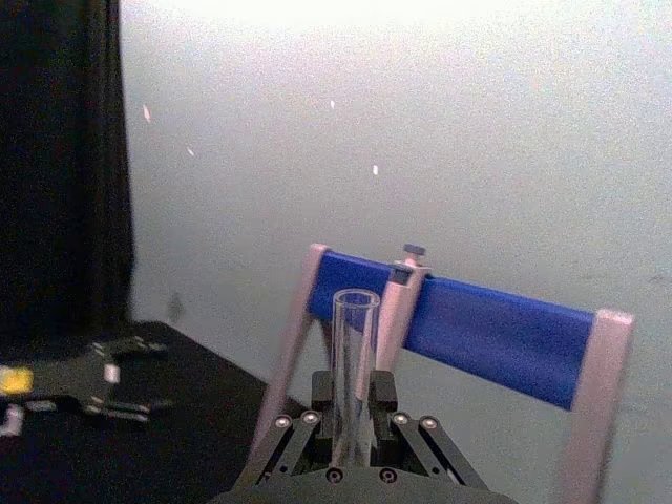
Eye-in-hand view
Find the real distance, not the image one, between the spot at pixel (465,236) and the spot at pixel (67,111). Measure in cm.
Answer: Roughly 93 centimetres in a straight line.
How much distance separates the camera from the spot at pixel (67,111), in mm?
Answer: Maybe 925 millimetres.
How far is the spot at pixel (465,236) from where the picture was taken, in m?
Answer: I'd say 0.46 metres.
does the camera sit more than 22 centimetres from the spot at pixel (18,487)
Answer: Yes.
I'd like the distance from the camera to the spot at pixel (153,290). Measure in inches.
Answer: It's 38 inches away.
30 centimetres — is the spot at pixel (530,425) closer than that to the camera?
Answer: No.
